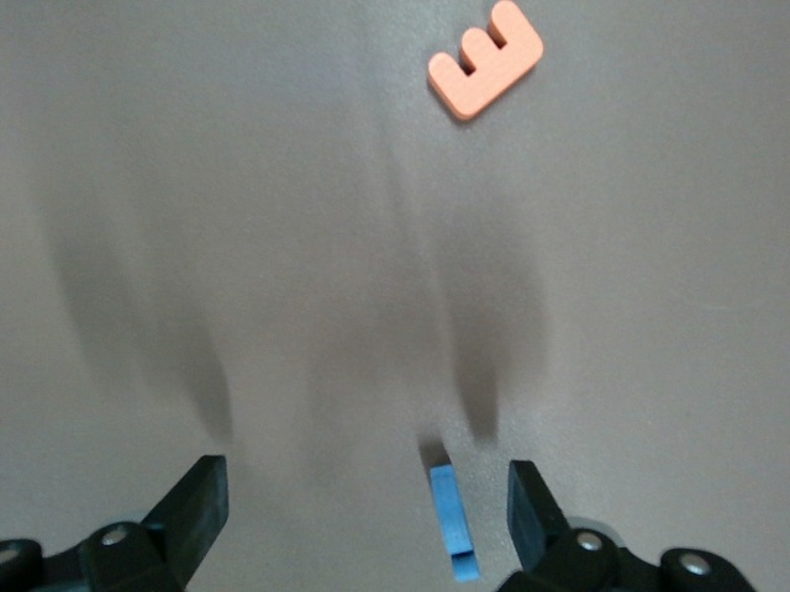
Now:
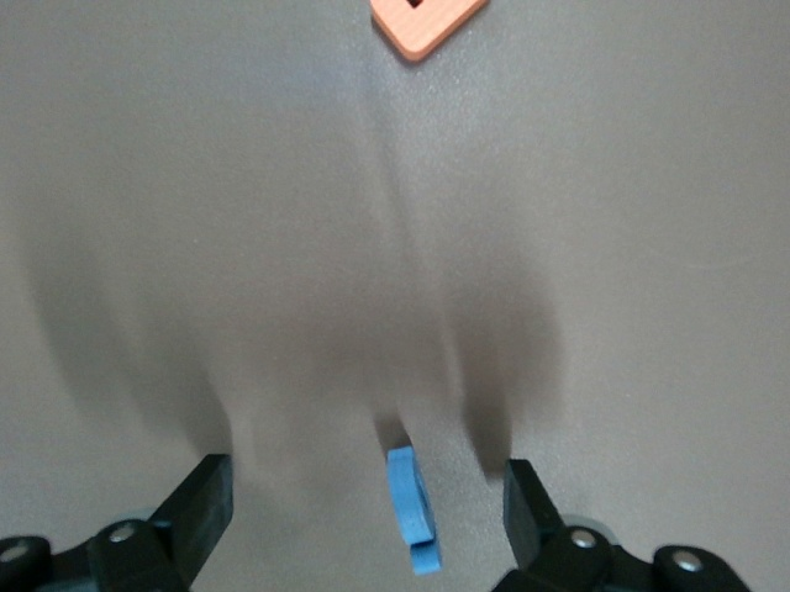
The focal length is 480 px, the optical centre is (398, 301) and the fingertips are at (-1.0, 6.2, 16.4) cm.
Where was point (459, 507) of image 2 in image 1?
[492, 521]
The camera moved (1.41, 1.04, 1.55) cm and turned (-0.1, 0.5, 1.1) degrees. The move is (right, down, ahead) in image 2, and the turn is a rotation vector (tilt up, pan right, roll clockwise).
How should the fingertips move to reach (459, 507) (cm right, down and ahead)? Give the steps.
Match in image 1: (492, 521)
Lens distortion: small
Corrected for the turn = (492, 521) rotated by (0.1, -0.5, -1.1) degrees = (492, 518)
Disparity in x = 492 - 459 = 33 px
Pixels from centre = 492 - 398 = 94 px
Depth = (focal length * move right - pixels from centre * move ahead) / disparity = (480 * 1.41 - 94 * 1.55) / 33 = (676.8 - 145.7) / 33 = 531.1 / 33 = 16.1 cm
Right of the camera = (x - centre x) * depth / focal length = (459 - 398) * 16.1 / 480 = 2.0 cm
Down from the camera = (y - centre y) * depth / focal length = (507 - 301) * 16.1 / 480 = 6.9 cm
From the fingertips = (right, down, depth) - fingertips = (2.0, 6.9, 16.1) - (-1.0, 6.2, 16.4) = (3.0, 0.7, -0.3) cm
Is that point where the fingertips would close? maybe
